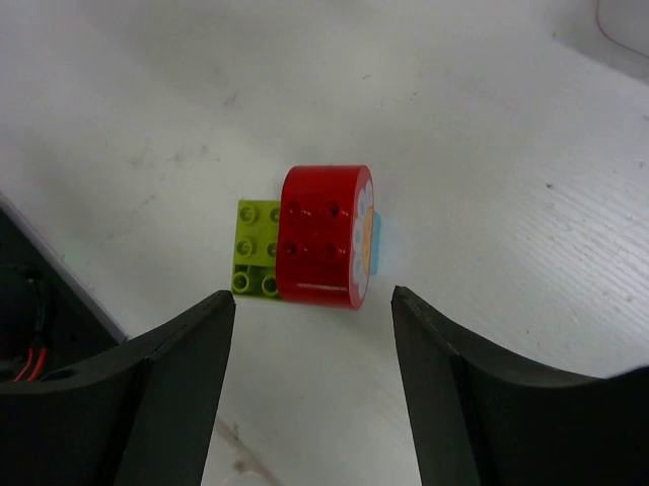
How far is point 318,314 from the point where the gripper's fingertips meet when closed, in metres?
0.070

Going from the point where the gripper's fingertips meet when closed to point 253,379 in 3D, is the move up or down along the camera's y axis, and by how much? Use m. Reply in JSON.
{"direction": "down", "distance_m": 0.056}

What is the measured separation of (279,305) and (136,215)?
0.117 metres

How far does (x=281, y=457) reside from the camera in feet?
0.710

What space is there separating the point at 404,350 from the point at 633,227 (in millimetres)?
127

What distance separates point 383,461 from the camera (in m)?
0.200

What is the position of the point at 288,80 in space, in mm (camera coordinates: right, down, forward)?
(-22, -97, 233)

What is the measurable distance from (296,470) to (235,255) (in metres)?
0.121

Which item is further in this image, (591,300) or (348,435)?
(348,435)

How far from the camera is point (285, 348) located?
22.1 centimetres

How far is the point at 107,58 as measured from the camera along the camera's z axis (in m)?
0.280

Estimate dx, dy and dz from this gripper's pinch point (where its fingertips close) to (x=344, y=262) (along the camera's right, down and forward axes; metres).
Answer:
(0.012, -0.013, 0.009)

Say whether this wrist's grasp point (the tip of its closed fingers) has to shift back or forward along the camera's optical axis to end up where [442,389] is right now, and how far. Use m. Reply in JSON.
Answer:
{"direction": "back", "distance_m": 0.063}

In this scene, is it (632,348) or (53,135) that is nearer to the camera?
(632,348)

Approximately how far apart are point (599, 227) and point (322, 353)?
0.146 m

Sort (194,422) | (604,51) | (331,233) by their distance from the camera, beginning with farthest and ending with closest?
(604,51), (331,233), (194,422)

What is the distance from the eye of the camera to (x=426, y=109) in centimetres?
20.7

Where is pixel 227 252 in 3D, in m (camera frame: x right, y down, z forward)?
(-0.058, 0.004, 0.237)

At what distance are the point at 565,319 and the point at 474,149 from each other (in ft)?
0.296

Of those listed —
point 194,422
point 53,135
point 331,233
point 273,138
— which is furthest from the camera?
point 53,135

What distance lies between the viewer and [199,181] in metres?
0.247

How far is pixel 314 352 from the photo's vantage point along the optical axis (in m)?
0.215

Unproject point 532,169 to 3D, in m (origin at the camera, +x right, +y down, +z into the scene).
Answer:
(0.098, -0.036, 0.189)

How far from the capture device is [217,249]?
239 mm

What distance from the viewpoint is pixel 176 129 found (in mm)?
256

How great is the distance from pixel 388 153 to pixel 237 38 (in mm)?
124

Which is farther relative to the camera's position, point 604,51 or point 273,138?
point 273,138
